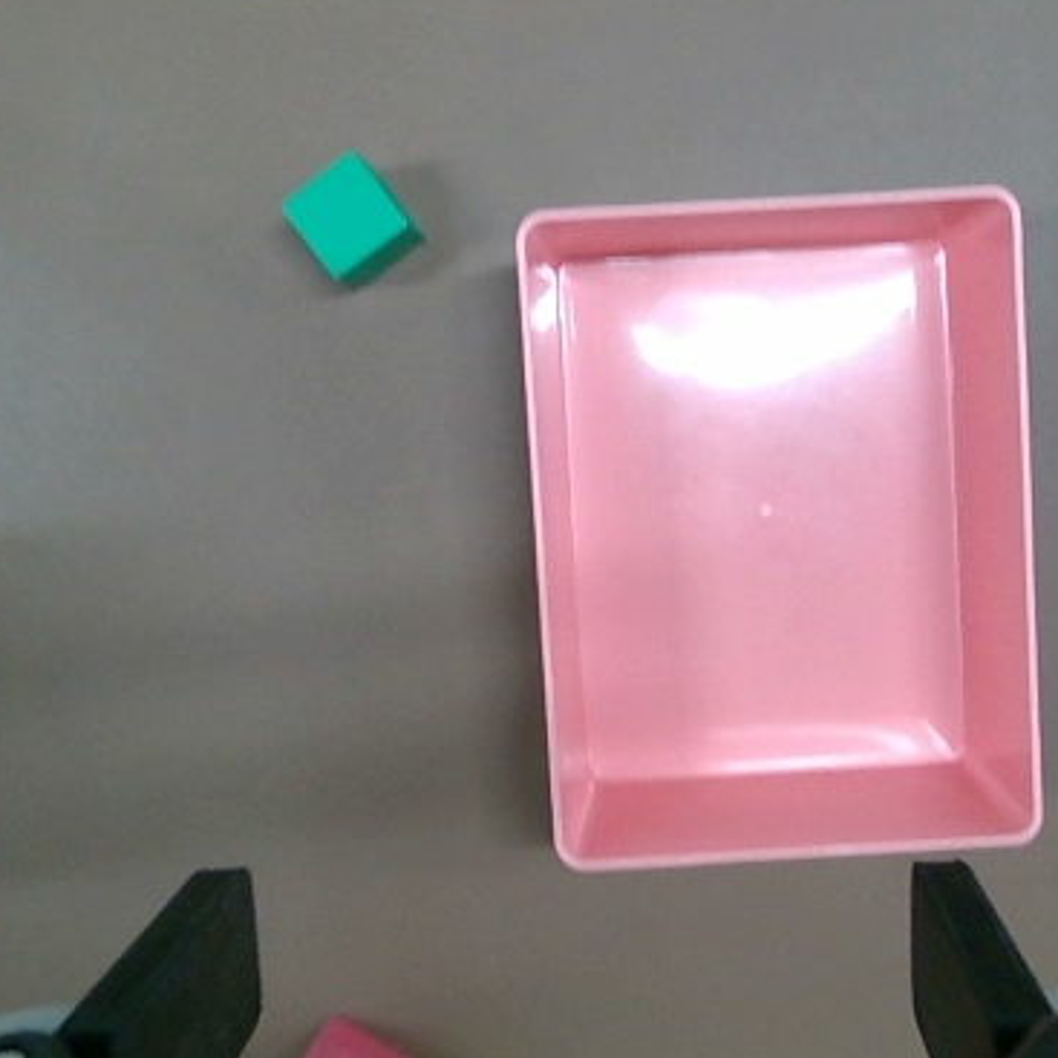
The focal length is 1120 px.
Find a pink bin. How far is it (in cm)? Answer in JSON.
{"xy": [782, 410], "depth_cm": 63.3}
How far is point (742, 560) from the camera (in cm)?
63.9
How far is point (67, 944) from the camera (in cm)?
65.5
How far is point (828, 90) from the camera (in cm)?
62.1
